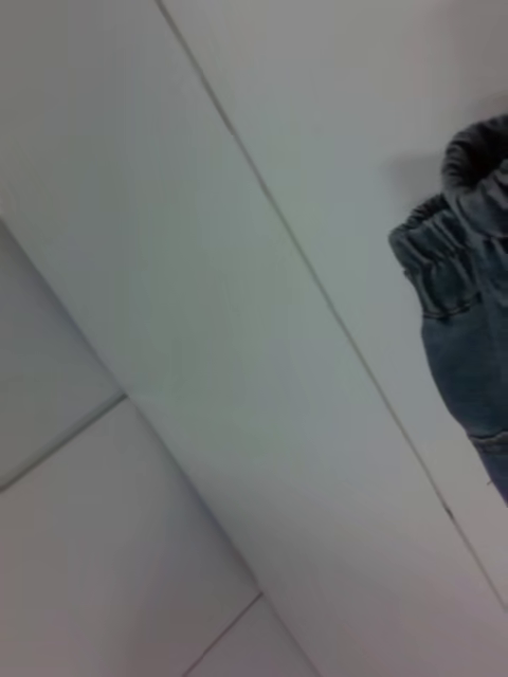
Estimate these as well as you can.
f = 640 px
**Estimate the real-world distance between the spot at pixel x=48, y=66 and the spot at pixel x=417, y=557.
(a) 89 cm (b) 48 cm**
(b) 48 cm

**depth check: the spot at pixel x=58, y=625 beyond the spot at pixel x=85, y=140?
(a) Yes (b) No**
(a) Yes

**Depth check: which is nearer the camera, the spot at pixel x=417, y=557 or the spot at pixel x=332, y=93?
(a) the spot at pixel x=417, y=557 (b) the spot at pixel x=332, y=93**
(b) the spot at pixel x=332, y=93

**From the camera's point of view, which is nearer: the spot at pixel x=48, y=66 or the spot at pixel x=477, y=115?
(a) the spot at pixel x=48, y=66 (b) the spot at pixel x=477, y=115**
(b) the spot at pixel x=477, y=115

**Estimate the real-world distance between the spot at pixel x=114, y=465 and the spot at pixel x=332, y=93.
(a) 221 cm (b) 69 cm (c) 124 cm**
(b) 69 cm

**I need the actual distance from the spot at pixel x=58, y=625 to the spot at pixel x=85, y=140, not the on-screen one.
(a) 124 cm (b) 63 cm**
(b) 63 cm

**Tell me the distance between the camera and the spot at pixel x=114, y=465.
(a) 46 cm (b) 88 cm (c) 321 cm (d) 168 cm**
(b) 88 cm

